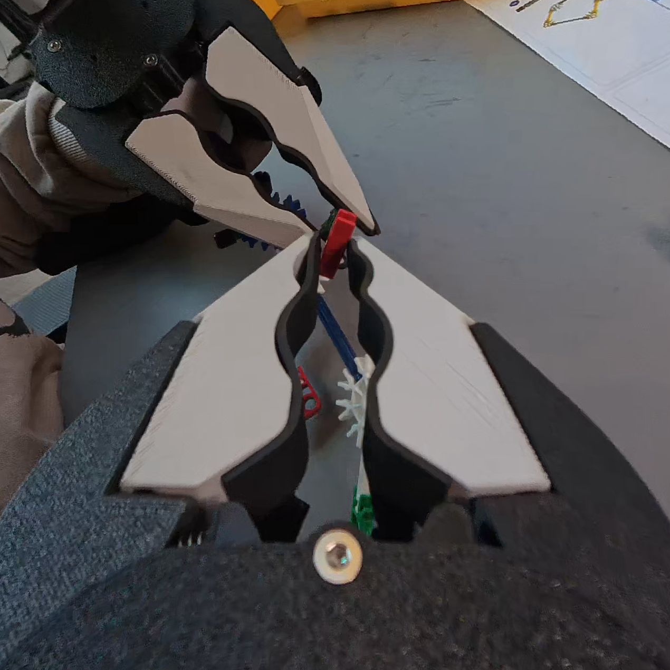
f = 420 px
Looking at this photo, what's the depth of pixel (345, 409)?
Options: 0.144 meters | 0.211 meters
0.211 meters
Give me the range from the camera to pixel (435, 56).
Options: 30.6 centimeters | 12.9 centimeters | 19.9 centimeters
30.6 centimeters
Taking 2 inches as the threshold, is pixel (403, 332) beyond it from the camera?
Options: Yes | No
Yes
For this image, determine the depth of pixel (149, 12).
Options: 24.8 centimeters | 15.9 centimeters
15.9 centimeters
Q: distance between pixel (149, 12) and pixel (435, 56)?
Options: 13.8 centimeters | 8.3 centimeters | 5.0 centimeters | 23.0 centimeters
23.0 centimeters
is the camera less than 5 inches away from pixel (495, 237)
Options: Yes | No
No
